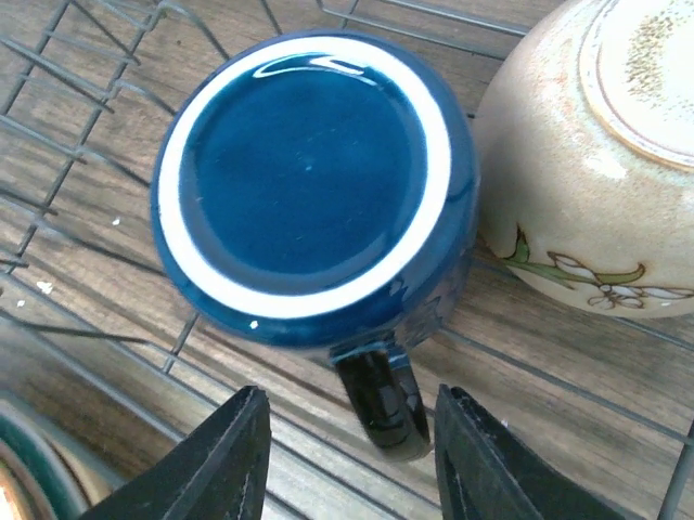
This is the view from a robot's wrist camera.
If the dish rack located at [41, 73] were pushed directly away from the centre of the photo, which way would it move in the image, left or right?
left
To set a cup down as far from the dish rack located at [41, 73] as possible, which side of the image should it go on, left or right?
right
